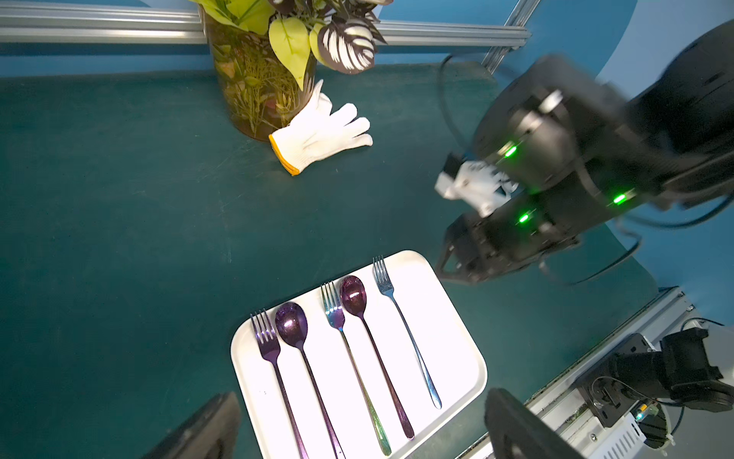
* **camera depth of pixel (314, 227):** 397 mm
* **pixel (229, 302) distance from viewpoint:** 328 mm
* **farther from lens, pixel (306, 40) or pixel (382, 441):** Pixel (382, 441)
